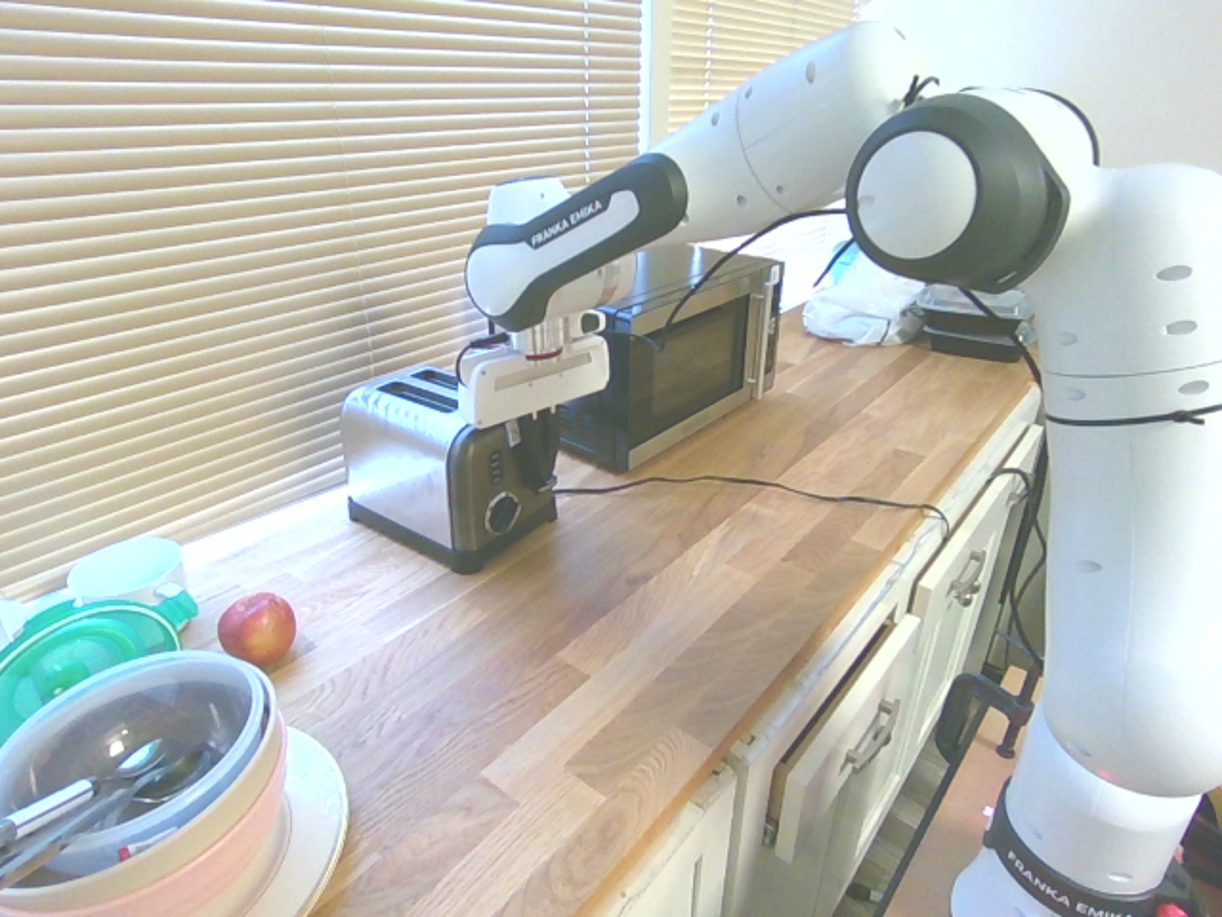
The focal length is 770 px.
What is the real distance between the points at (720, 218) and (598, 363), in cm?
36.7
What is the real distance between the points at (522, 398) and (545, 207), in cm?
21.2
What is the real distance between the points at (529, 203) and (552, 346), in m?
0.153
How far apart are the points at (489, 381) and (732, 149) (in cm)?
38.1
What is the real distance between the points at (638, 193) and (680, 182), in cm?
3.3
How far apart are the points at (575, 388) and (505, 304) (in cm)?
23.9
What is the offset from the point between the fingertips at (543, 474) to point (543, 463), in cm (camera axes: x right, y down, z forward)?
0.2, -1.4, -2.0
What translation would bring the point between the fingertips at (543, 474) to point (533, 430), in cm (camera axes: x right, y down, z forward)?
-0.7, -5.3, -4.6
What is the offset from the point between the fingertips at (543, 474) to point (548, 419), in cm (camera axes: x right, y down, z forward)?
1.0, -6.7, -3.5
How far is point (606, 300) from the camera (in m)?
0.777
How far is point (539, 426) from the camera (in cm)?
91.5
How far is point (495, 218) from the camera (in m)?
0.799
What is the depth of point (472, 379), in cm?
82.7
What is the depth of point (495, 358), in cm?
83.8
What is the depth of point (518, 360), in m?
0.856
